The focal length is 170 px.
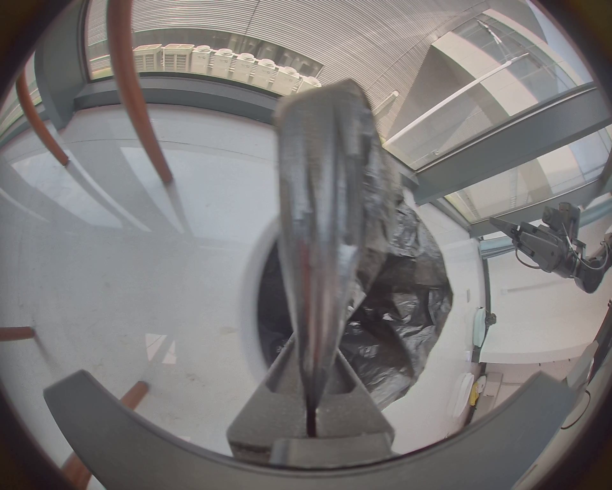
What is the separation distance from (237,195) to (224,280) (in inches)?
7.13

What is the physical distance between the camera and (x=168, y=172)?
25.4 cm

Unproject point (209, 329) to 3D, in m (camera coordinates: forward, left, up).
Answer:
(0.257, 0.178, -0.155)

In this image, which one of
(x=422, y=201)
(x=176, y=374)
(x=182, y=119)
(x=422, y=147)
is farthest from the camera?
(x=422, y=201)

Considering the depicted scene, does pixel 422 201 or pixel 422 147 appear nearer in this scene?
pixel 422 147

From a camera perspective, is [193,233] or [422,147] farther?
[422,147]

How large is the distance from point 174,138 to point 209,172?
0.14 m

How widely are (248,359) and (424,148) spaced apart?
0.96m

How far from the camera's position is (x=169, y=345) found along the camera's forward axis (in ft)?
0.70

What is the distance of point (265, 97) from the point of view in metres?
0.38

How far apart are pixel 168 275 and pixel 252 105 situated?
0.47 metres

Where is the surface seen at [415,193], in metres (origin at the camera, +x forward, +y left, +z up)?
(0.735, -0.560, 0.263)

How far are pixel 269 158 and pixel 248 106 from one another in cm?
17.4

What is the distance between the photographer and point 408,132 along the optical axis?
507 mm

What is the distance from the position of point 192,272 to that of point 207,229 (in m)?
0.09

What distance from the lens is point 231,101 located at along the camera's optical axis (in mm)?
336

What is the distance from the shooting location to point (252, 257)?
32.6 cm

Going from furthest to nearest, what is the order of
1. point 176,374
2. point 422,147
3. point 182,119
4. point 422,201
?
point 422,201 > point 422,147 > point 182,119 > point 176,374

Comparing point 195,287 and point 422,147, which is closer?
point 195,287

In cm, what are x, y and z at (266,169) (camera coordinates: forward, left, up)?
(38.5, 9.8, 18.9)

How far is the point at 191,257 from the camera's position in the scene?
269 mm

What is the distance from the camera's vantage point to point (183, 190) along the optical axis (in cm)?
28.2

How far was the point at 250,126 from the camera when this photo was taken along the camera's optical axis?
38.9 centimetres
